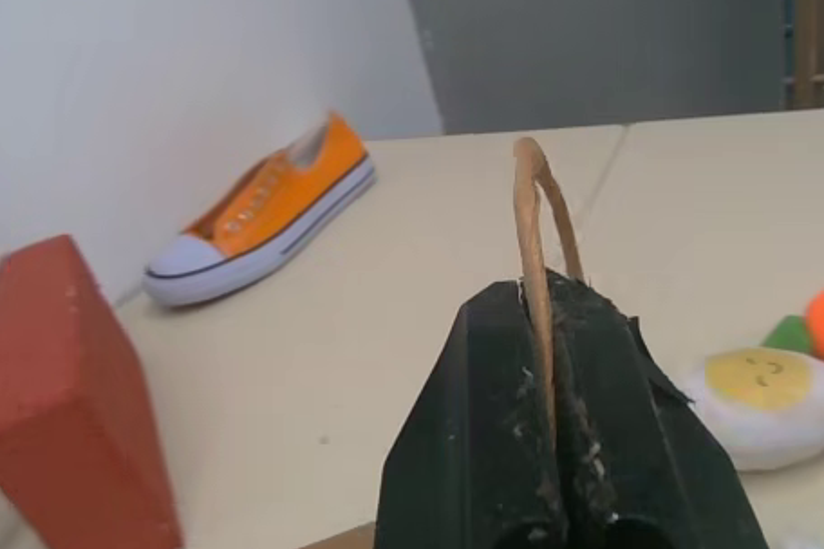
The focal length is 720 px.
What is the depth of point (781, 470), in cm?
33.2
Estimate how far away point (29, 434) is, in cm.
32.2
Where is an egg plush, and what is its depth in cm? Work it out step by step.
Pixel: (776, 407)
Endpoints: (798, 352), (811, 456)
Apparent size = sqrt((811 - 798)**2 + (456 - 352)**2) = 105 px
True size ~ 4.7 cm
Depth = focal length * true size / apparent size = 720 * 4.7 / 105 = 32.2 cm
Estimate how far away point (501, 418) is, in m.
0.063
